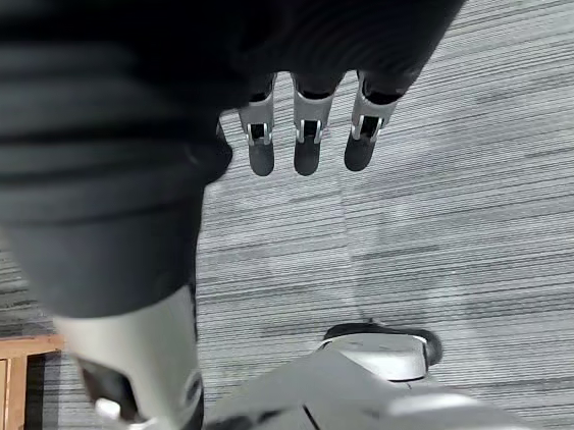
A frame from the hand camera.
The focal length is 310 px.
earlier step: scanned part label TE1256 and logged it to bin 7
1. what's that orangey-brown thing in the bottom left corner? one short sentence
it looks like part of a wooden frame or piece of furniture.
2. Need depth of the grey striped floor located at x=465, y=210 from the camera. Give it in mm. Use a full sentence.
The distance between the lens and the grey striped floor located at x=465, y=210 is 579 mm.
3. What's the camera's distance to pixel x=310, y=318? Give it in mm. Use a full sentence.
Pixel x=310, y=318 has a depth from the camera of 591 mm.
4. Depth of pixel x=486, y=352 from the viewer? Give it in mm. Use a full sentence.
The photo places pixel x=486, y=352 at a depth of 525 mm.
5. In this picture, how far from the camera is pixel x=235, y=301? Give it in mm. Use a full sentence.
The z-distance from the camera to pixel x=235, y=301 is 633 mm.
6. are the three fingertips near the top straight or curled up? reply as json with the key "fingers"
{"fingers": "straight"}
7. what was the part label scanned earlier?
it was TE1256
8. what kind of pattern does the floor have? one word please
stripes
